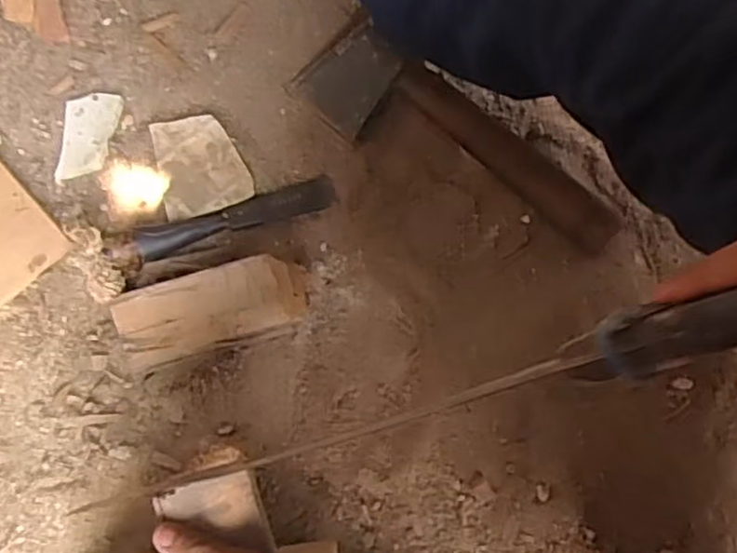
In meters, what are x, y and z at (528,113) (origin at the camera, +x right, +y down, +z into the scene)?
(0.130, -0.133, 0.566)

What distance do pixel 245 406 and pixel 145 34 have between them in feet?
1.054

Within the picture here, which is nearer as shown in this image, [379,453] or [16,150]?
[379,453]

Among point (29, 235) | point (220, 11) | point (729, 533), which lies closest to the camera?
point (729, 533)

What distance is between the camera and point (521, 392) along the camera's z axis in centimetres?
50.0

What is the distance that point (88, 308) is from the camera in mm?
530

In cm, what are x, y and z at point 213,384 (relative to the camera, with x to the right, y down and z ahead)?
(-11.6, 8.1, 52.2)

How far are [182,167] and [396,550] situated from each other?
1.080 ft

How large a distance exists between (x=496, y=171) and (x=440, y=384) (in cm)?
17.5

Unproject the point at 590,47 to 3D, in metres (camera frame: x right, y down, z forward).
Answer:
(0.112, -0.116, 0.352)

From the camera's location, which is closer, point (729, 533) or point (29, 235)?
point (729, 533)

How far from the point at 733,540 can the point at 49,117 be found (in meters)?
0.598

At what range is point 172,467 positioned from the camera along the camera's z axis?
1.631 ft

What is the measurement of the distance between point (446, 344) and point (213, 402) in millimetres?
178

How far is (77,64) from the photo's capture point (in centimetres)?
57.4

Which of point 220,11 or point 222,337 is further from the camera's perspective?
point 220,11

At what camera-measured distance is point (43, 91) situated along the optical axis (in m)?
0.568

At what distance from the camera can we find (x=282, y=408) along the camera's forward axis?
51.9 cm

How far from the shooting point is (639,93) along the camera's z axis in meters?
0.341

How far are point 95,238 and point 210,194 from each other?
0.097m

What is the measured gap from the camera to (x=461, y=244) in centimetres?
54.8

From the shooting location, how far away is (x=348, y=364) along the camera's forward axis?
0.525 meters

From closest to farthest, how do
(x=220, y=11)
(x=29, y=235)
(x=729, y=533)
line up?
1. (x=729, y=533)
2. (x=29, y=235)
3. (x=220, y=11)
